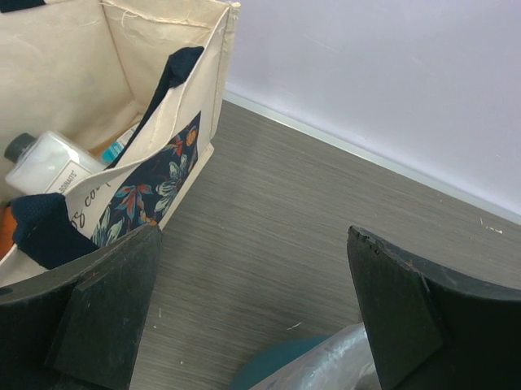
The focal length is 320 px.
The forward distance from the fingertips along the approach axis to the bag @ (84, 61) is 257 millimetres.
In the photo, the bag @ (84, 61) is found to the left of the gripper.
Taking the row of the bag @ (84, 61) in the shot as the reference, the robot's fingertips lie below it.
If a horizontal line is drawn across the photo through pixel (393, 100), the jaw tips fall below it.
